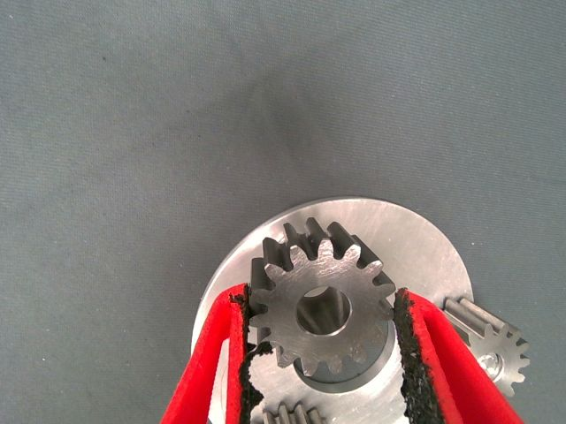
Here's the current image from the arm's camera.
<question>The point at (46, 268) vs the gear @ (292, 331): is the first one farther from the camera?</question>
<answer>Yep.</answer>
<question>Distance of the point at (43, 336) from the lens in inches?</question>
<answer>About 5.6 inches.</answer>
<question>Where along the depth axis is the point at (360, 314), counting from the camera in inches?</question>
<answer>About 3.8 inches.</answer>
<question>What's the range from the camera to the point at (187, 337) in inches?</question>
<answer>About 6.1 inches.</answer>
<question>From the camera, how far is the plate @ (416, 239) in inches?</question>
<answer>About 6.2 inches.</answer>
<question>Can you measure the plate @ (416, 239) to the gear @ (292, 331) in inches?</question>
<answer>About 3.5 inches.</answer>
